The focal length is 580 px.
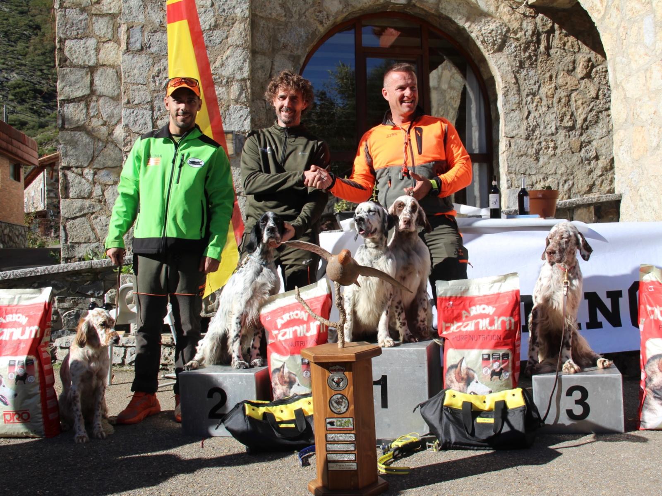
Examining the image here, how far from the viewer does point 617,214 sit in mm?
5801

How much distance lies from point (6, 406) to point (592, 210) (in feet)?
17.2

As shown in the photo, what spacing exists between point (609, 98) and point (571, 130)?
0.58 meters

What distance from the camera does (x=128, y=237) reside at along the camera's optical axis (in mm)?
5609

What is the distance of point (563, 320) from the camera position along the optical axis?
292cm

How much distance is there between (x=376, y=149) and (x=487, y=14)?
3554 mm

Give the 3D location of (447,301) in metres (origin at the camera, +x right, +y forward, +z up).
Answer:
(0.59, 2.94, -0.27)

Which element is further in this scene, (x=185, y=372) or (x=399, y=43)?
(x=399, y=43)

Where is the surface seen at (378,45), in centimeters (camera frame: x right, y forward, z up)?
(52, 639, 222)

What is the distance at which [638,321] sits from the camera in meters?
3.81

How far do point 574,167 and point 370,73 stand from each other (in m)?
2.43

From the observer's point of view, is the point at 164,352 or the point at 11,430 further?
the point at 164,352

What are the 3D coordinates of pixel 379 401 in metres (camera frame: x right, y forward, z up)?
(0.24, 2.88, -0.76)

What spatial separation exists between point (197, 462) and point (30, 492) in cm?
66

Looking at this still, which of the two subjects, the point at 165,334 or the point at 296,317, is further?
the point at 165,334

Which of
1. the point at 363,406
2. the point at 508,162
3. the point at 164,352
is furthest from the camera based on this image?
the point at 508,162

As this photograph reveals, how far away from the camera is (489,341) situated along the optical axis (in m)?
2.84

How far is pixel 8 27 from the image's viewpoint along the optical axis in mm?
43906

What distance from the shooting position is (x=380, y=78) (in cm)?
650

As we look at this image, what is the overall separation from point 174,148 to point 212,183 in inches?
11.4

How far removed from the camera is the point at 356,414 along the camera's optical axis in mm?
2131

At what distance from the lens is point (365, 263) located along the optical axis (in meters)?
2.94

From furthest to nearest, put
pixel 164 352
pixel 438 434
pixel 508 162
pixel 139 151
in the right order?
1. pixel 508 162
2. pixel 164 352
3. pixel 139 151
4. pixel 438 434
